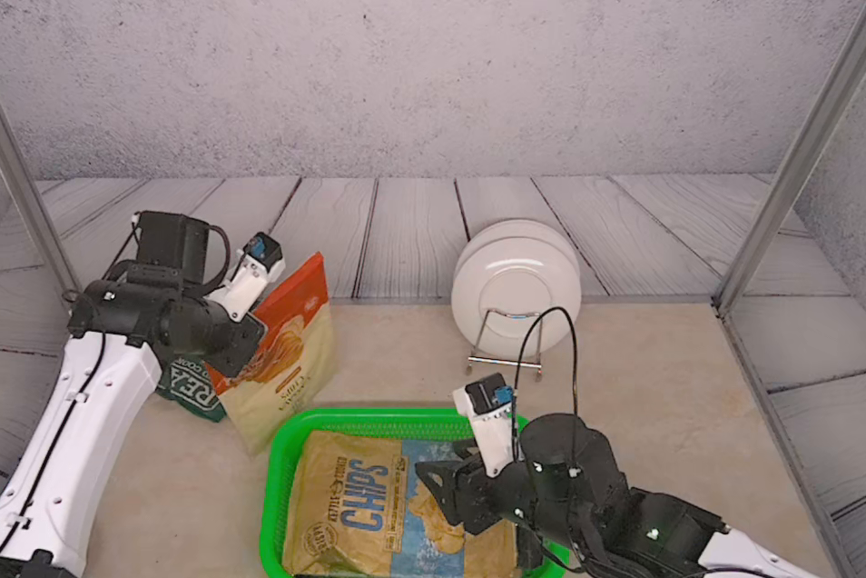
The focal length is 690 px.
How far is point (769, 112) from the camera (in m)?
0.997
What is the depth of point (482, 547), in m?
0.831
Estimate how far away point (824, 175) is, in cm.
100.9
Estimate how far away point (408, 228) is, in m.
1.150
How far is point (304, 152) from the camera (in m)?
1.045
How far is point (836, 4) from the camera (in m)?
0.882
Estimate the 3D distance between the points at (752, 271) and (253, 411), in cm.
89.1
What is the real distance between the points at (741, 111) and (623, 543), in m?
0.752
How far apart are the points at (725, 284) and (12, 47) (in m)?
1.197
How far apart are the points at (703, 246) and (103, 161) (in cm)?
100.1
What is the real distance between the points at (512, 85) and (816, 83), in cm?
42.5
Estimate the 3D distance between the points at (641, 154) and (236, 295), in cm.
69.1
